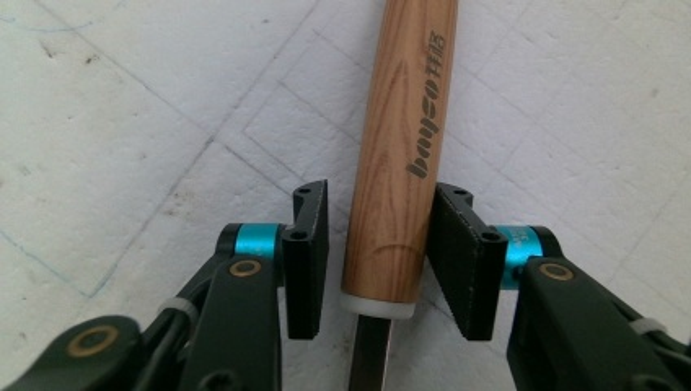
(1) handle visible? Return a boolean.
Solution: True
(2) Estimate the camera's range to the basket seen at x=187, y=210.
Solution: Not in this picture
